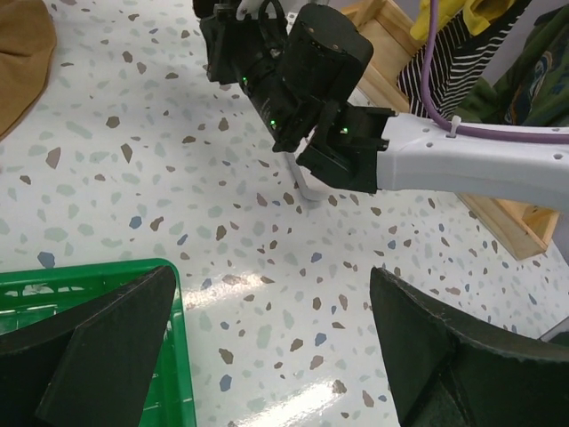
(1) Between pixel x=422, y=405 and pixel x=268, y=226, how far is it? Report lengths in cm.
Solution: 36.5
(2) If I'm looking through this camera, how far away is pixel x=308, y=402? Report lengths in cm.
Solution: 37.8
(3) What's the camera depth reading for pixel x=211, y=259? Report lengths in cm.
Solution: 40.0
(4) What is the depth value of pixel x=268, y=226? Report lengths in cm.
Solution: 44.8
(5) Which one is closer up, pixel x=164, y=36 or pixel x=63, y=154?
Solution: pixel x=63, y=154
